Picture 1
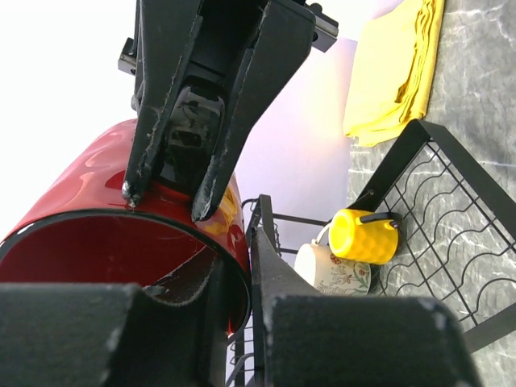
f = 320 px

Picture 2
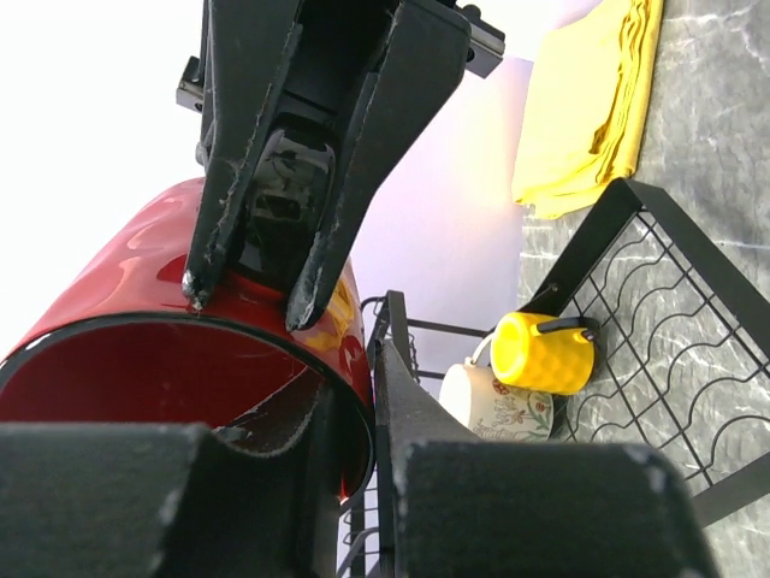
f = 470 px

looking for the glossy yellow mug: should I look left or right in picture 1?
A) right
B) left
A
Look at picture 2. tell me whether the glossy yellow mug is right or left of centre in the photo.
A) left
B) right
B
